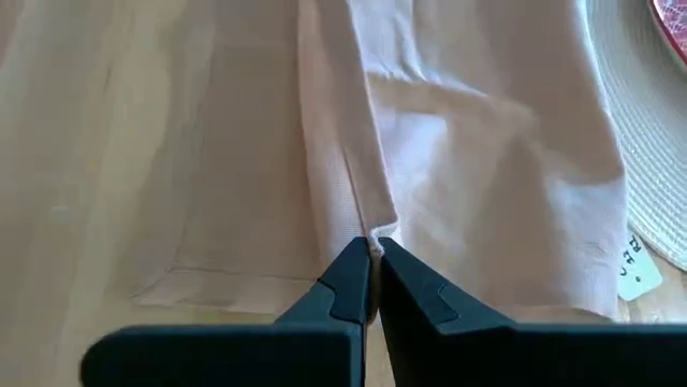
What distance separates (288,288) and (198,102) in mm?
92

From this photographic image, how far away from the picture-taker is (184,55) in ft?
0.528

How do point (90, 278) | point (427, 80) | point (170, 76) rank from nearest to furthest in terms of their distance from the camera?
point (90, 278) → point (170, 76) → point (427, 80)

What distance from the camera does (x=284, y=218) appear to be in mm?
153

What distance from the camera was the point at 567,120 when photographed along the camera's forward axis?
7.58 inches

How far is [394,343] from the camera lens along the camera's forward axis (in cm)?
8.2

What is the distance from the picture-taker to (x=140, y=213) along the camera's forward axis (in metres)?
0.140

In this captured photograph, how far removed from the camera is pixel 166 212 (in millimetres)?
143

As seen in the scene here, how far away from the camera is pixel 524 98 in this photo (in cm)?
19.4

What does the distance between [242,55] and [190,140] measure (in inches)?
1.95

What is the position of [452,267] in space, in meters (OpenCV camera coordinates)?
(0.051, 0.034, 0.165)

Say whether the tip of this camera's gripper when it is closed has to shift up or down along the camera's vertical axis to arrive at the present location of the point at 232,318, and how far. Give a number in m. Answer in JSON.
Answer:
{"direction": "down", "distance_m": 0.031}

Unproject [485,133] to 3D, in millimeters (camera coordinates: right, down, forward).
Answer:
(76, -33, 185)

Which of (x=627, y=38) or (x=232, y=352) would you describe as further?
(x=627, y=38)

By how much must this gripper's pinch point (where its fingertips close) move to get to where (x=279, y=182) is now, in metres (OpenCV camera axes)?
(-0.039, -0.024, 0.047)

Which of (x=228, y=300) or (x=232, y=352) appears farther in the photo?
(x=228, y=300)

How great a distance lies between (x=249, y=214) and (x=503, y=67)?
0.161m

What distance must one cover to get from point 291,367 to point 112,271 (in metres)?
0.130

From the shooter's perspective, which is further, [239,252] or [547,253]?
[547,253]

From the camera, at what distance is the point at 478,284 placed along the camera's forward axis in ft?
0.539

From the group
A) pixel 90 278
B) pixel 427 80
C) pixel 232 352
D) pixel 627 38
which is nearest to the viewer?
pixel 232 352

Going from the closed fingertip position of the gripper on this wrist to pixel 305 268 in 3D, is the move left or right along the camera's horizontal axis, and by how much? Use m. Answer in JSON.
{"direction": "left", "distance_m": 0.027}

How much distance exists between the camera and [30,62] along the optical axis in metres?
0.144

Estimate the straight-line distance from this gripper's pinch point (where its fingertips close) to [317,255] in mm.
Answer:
50

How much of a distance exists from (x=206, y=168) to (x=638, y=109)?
0.861 ft

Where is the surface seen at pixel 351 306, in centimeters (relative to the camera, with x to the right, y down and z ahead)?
(0.1, 2.0, 6.4)

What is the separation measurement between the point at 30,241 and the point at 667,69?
0.373m
